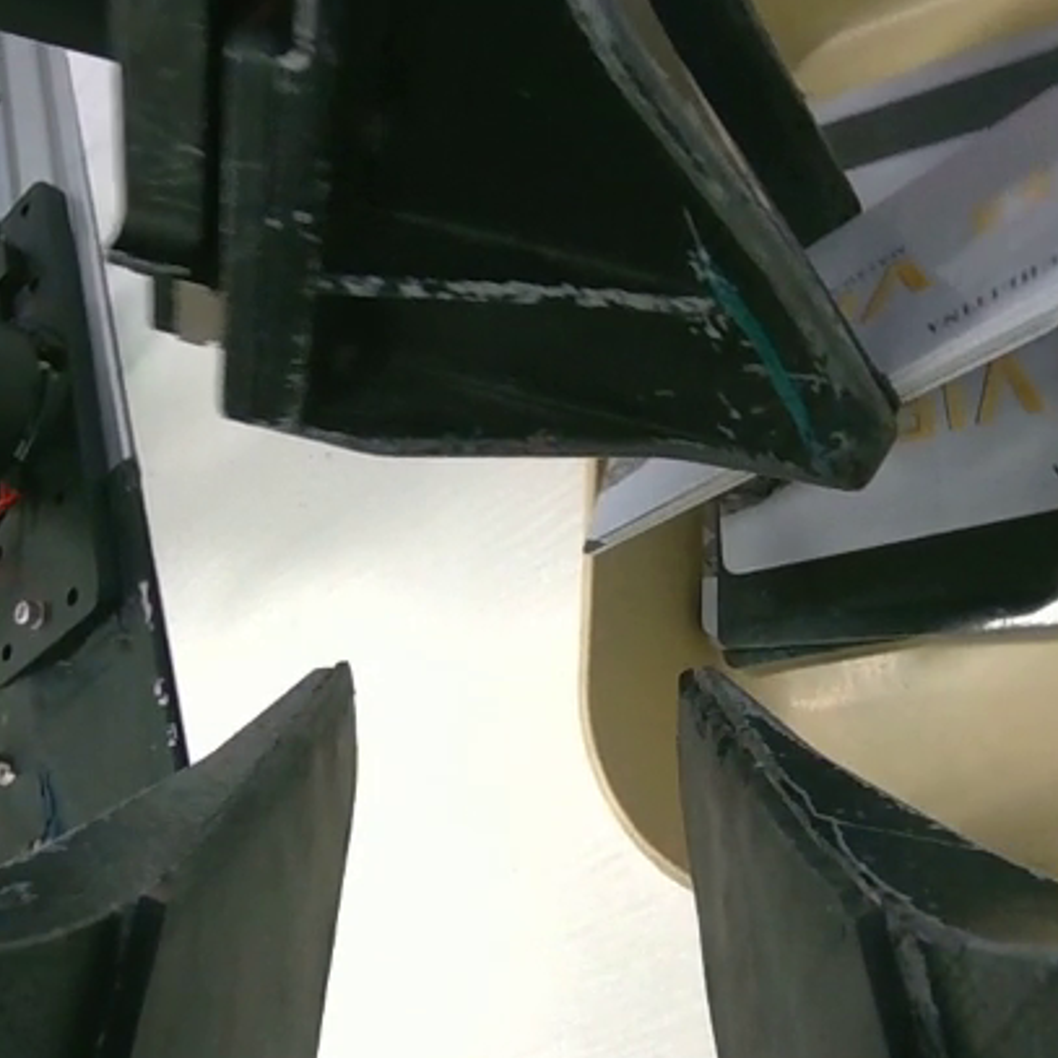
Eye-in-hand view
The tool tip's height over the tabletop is 89 millimeters.
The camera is 207 millimeters above the tabletop.
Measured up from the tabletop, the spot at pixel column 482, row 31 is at 132 millimeters.
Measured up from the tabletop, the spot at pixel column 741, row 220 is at 104 millimeters.
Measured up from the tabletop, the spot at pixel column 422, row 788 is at 0 millimeters.
